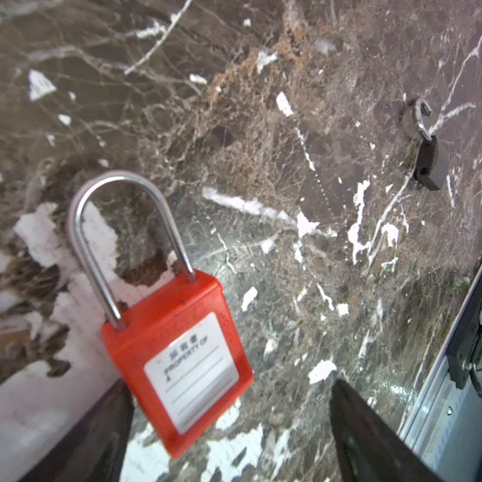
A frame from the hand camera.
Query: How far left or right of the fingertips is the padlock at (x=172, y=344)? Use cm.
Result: 1.6 centimeters to the left
